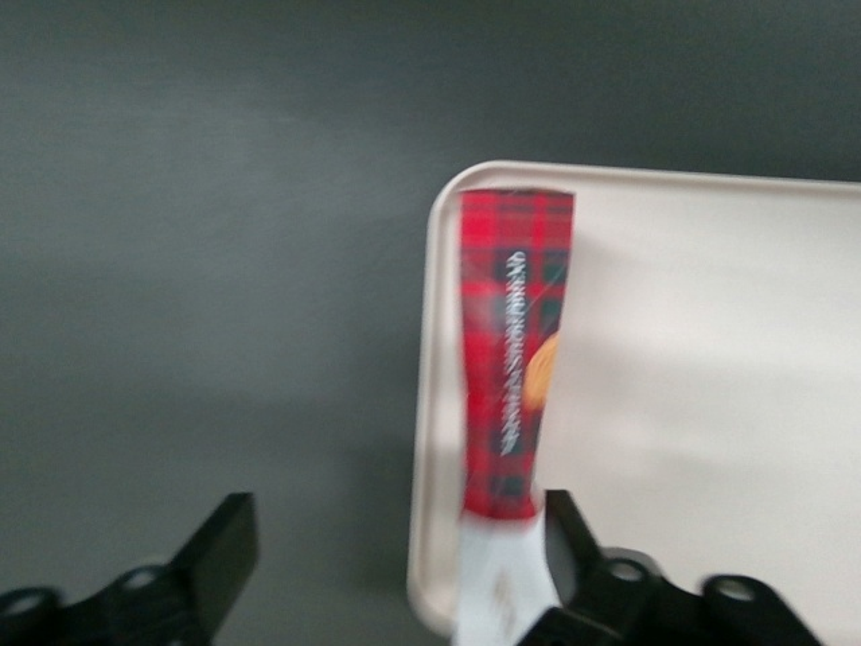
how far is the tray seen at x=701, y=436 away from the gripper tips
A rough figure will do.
0.21 meters.
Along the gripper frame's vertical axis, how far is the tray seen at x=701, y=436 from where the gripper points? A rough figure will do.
0.03 meters down.
